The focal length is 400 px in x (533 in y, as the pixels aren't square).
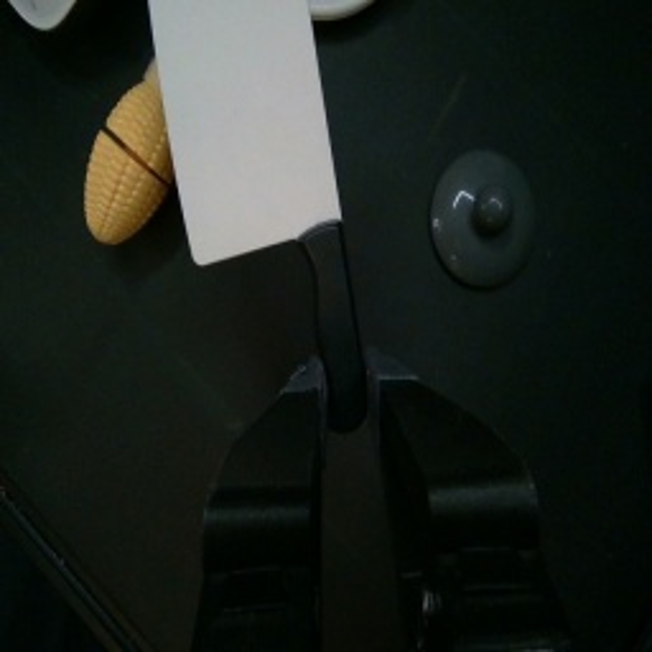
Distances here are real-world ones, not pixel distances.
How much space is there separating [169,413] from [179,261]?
66 millimetres

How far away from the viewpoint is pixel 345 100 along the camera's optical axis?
0.23 m

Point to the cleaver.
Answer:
[250, 123]

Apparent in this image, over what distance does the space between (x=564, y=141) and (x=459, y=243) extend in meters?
0.07

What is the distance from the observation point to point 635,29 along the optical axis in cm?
21.4

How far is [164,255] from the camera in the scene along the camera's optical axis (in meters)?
0.23

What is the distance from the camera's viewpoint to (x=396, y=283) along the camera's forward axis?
220mm

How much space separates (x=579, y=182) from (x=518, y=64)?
0.192 feet

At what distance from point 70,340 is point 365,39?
0.710 ft

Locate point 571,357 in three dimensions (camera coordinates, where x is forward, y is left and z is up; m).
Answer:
(0.211, -0.131, -0.012)

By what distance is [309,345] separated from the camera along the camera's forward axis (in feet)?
0.73

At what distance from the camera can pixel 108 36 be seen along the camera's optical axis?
239 mm

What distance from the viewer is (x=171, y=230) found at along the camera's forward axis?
9.08 inches

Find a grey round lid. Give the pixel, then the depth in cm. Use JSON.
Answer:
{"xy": [485, 210], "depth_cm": 19.9}

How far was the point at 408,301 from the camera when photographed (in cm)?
21.9

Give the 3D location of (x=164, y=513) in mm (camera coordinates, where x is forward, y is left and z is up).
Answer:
(225, 91, -79)

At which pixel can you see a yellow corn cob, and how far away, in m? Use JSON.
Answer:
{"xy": [133, 159], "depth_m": 0.197}
